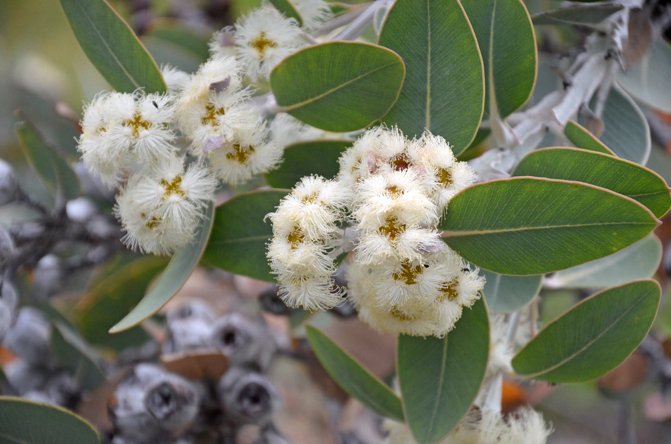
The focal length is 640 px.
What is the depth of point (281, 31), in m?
0.348
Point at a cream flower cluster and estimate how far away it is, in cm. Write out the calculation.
Position in the image: (384, 235)
Opposite edges: (378, 328), (393, 129)
Apparent size = sqrt((393 - 378)^2 + (328 - 129)^2) = 200 px
Real size ≈ 8.7 cm
Depth = focal length * real size / apparent size = 640 * 8.7 / 200 = 27.8 cm
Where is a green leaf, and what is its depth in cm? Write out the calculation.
Position in the image: (541, 225)
Opposite edges: (439, 227), (656, 221)
Apparent size = sqrt((656 - 439)^2 + (227 - 221)^2) = 217 px
Real size ≈ 9.1 cm
Depth = focal length * real size / apparent size = 640 * 9.1 / 217 = 26.8 cm
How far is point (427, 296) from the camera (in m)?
0.276
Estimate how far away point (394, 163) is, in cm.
28.7
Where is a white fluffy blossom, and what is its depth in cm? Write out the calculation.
Position in the image: (308, 243)
Opposite edges: (301, 305), (313, 176)
Apparent size = sqrt((313 - 301)^2 + (305 - 176)^2) = 130 px
Real size ≈ 5.7 cm
Depth = focal length * real size / apparent size = 640 * 5.7 / 130 = 28.1 cm
